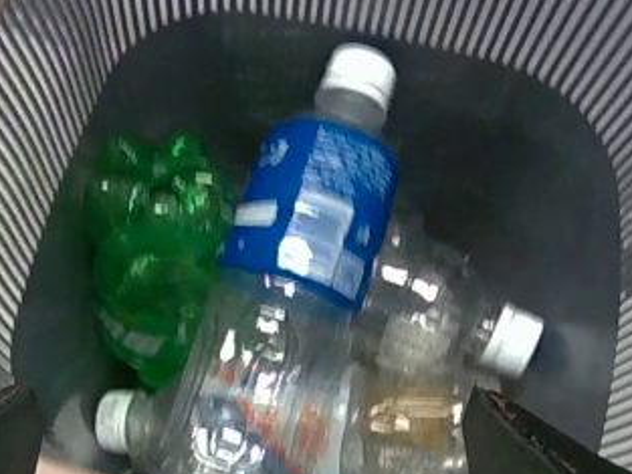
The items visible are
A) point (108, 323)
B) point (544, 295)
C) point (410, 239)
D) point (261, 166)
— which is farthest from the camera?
point (410, 239)

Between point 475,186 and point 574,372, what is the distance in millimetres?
110

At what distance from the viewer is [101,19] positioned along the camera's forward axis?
311 millimetres

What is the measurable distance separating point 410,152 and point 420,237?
0.050 m

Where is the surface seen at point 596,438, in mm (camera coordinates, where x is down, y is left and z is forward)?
(76, -105, 294)

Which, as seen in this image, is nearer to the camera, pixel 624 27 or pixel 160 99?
pixel 624 27

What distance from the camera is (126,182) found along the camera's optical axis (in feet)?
1.078

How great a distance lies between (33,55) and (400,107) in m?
0.177

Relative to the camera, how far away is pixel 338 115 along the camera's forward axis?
1.113 feet

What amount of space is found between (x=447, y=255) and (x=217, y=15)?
174mm

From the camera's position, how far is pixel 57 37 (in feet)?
0.930

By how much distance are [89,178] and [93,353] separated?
0.088m

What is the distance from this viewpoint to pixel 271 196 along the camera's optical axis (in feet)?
1.043

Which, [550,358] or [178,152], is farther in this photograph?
[550,358]

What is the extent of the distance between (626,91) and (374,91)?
9.9 centimetres

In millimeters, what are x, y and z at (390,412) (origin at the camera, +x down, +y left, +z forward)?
(81, -34, 360)

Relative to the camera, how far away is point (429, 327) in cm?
39.5

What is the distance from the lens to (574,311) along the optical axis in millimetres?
353

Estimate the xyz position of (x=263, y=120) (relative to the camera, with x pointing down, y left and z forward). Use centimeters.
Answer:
(-5.7, 2.6, 39.8)

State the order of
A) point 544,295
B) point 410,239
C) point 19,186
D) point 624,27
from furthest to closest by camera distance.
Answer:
1. point 410,239
2. point 544,295
3. point 624,27
4. point 19,186

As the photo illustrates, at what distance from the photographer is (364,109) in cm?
34.0

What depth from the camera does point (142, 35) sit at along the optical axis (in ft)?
1.105
